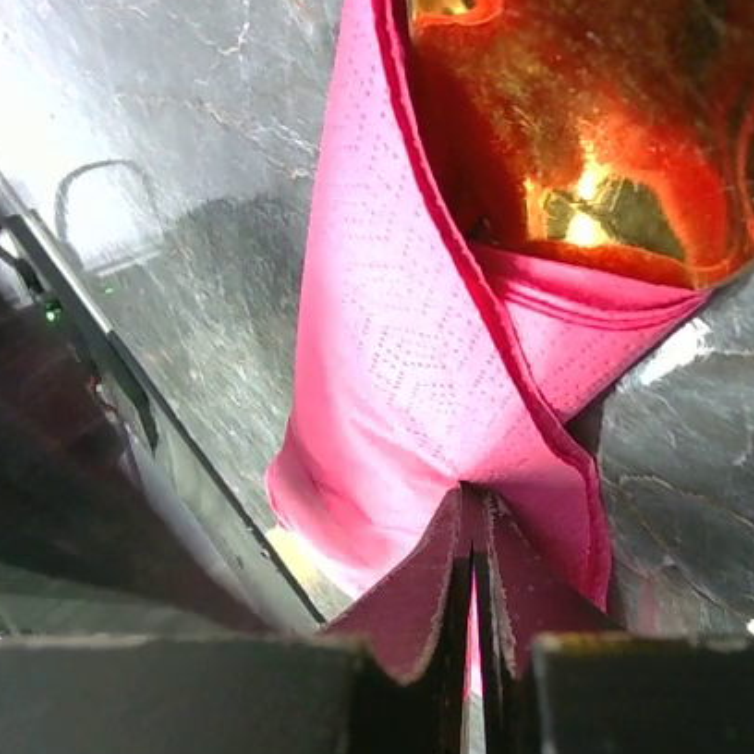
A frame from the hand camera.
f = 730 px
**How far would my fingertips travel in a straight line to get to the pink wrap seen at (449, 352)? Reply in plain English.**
Looks like 4.7 centimeters.

